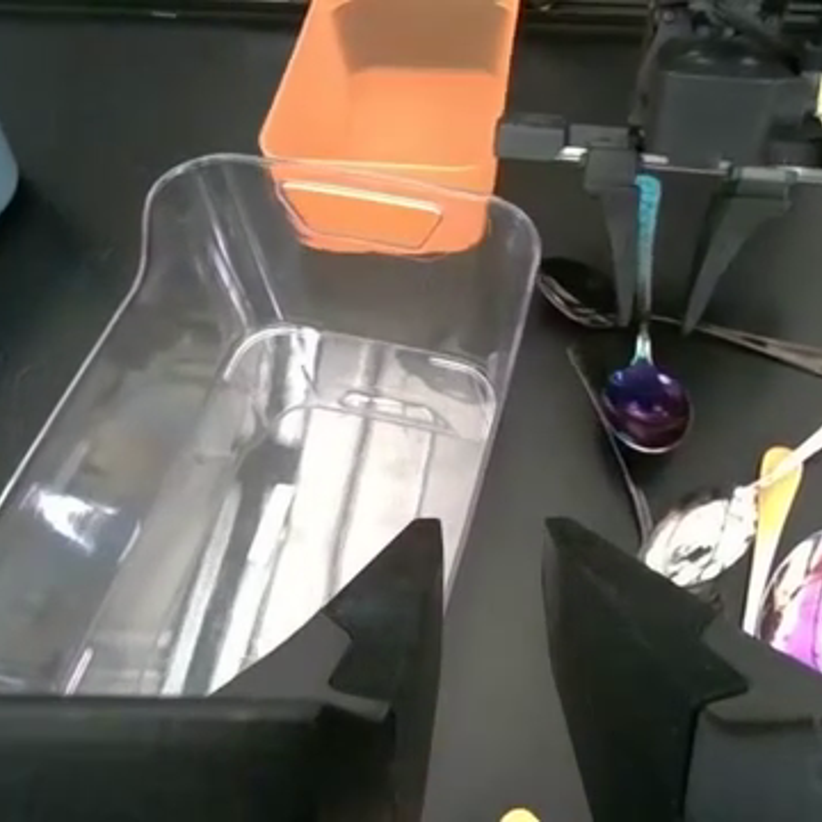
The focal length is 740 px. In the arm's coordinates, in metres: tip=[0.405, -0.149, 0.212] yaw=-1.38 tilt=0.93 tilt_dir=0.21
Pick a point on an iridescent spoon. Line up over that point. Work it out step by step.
Iridescent spoon: at (645, 396)
Going straight down, the gripper lands at: (459, 773)
Gap right in the picture ≈ 0.092 m
Gap up in the picture ≈ 0.158 m
Picture right, in the arm's axes = (cos(yaw), sin(yaw)) = (cos(-1.38), sin(-1.38)) = (0.190, -0.982)
Picture up, in the arm's axes = (-sin(yaw), cos(yaw)) = (0.982, 0.190)
Move = gap right × picture right + gap up × picture up = 0.092 × (0.190, -0.982) + 0.158 × (0.982, 0.190) = (0.173, -0.060) m
New position = tip + move = (0.405, -0.149) + (0.173, -0.060) = (0.578, -0.209) m
Distance to move = √(0.173² + (-0.060)²) = 0.183 m
Lined up before the move (within 0.02 m)? 0.183 ≥ 0.02, so no
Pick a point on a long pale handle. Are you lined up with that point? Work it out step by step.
Long pale handle: at (775, 494)
Going straight down, the gripper lands at: (459, 773)
Gap right in the picture ≈ 0.151 m
Gap up in the picture ≈ 0.116 m
Picture right, in the arm's axes = (cos(yaw), sin(yaw)) = (cos(-1.38), sin(-1.38)) = (0.190, -0.982)
Picture up, in the arm's axes = (-sin(yaw), cos(yaw)) = (0.982, 0.190)
Move = gap right × picture right + gap up × picture up = 0.151 × (0.190, -0.982) + 0.116 × (0.982, 0.190) = (0.143, -0.126) m
New position = tip + move = (0.405, -0.149) + (0.143, -0.126) = (0.548, -0.275) m
Distance to move = √(0.143² + (-0.126)²) = 0.191 m
Lined up (within 0.02 m)? 0.191 ≥ 0.02, so no
